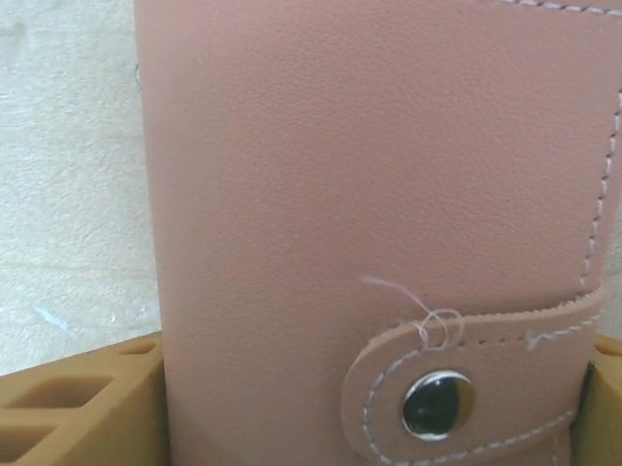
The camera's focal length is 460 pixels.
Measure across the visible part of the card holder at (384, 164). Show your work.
Real span ≈ 6.5 cm
Opposite edges: (152, 208), (616, 208)
Span in pixels = 616 - 152 = 464 px
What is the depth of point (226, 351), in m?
0.064
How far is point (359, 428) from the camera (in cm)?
6.3
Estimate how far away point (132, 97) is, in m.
0.092
